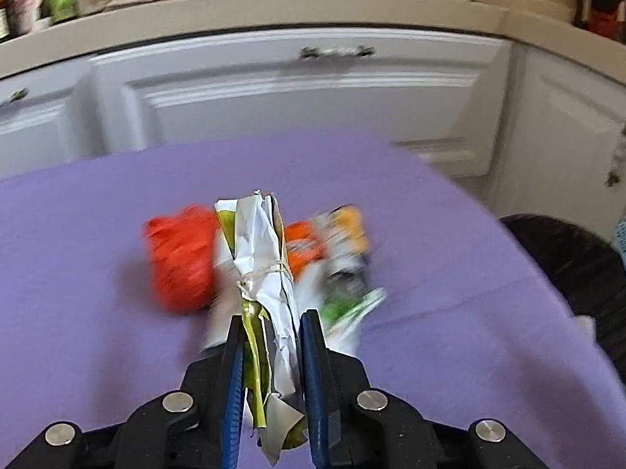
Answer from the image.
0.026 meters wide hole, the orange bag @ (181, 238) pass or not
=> No.
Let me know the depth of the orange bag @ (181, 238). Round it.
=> 9 inches.
